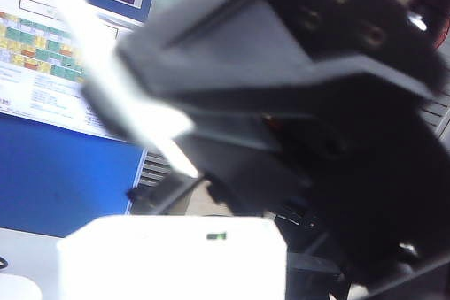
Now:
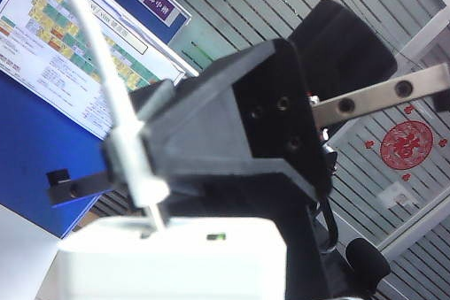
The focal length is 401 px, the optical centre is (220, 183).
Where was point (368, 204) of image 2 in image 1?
hidden
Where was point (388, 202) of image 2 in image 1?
hidden
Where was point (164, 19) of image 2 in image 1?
[132, 3]
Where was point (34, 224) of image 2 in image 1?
hidden
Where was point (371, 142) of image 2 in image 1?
hidden
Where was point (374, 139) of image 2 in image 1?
hidden
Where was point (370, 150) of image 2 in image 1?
hidden
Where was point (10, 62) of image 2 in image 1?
out of view
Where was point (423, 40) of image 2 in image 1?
out of view
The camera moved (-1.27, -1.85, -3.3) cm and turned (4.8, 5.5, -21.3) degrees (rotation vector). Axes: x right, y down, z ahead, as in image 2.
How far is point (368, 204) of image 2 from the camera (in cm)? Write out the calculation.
Same point in image 1: hidden, so can't triangulate
Estimated depth ≈ 287.6 cm
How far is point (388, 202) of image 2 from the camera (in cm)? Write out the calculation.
Same point in image 1: hidden, so can't triangulate
Estimated depth ≈ 288.3 cm
